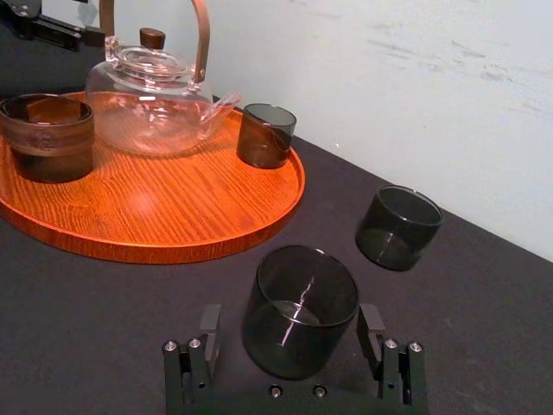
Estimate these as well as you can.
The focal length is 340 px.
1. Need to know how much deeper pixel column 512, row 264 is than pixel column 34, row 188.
My estimate is 90 millimetres.
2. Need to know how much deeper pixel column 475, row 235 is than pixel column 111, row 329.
My estimate is 206 millimetres.
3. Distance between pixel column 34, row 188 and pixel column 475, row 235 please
The distance is about 478 millimetres.
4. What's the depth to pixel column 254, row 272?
I'd say 283 millimetres.
